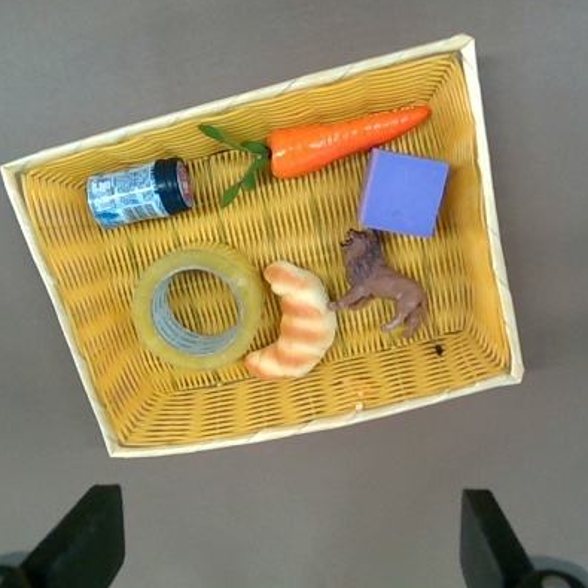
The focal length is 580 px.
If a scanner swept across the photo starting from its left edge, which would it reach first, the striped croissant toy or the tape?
The tape.

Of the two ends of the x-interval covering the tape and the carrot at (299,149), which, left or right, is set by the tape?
Left.

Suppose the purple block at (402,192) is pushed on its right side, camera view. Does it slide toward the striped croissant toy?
Yes.

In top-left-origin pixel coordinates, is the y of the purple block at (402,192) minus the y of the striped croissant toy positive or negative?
Negative.

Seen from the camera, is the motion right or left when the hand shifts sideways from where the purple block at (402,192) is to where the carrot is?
Left.

